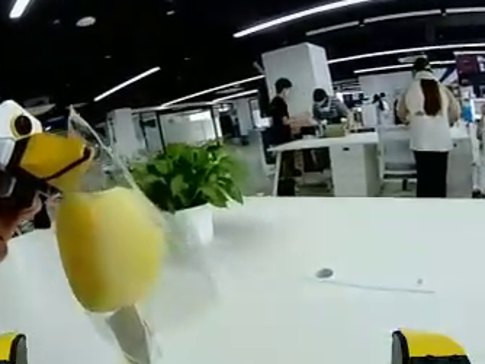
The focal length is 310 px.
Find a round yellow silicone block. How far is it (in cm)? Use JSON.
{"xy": [109, 231], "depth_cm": 14.9}
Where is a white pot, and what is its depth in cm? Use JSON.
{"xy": [193, 222], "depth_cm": 90.7}
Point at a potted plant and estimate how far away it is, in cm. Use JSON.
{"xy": [186, 179], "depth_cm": 86.3}
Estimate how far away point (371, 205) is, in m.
0.964
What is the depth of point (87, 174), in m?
0.182
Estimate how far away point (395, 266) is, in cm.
56.6
